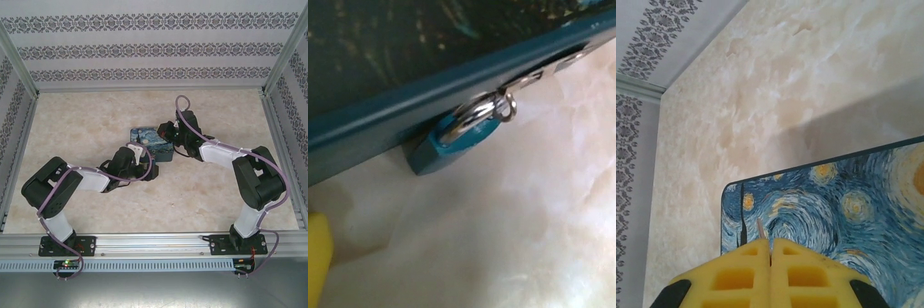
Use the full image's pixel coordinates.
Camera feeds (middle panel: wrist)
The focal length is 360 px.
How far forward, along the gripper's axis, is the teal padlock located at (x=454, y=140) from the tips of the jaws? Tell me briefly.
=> 1 centimetre in the pointing direction.
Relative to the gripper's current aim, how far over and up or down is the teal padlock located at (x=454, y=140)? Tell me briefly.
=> You'd go 1 centimetre left and 2 centimetres up.
